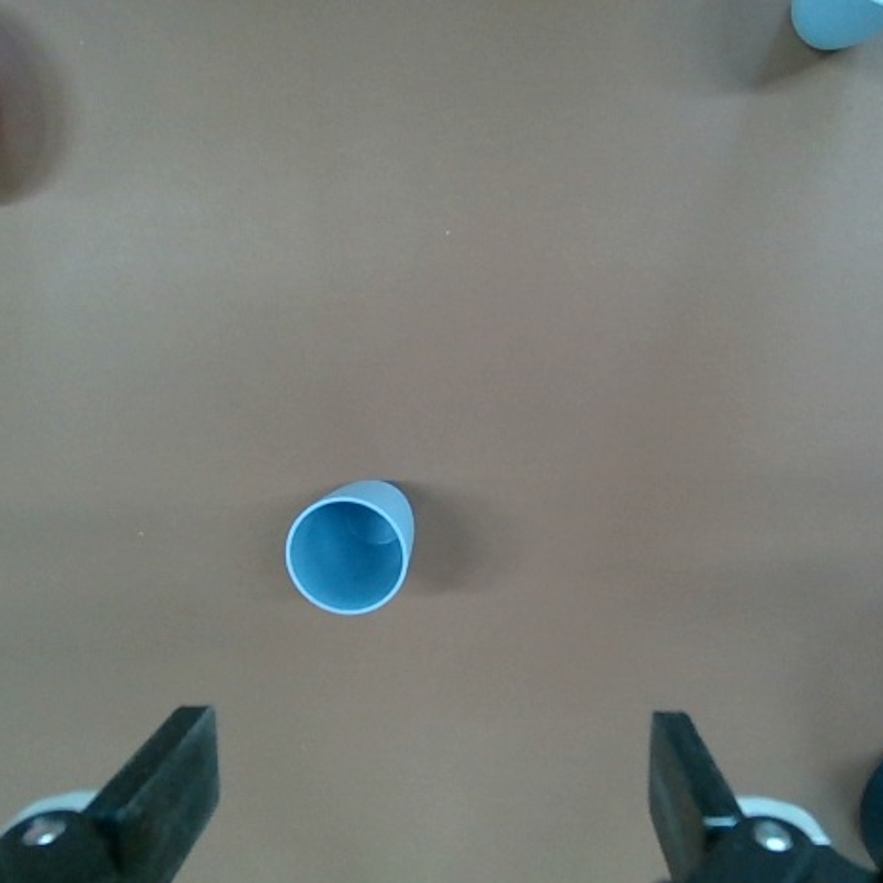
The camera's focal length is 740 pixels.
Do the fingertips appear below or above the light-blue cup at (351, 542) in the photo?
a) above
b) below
b
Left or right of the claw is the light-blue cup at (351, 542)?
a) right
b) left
b
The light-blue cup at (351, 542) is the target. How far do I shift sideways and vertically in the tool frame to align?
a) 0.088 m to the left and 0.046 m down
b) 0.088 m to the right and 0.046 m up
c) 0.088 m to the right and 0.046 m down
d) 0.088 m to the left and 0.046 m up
a
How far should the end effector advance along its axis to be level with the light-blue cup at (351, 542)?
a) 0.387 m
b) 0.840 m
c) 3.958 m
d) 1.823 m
a
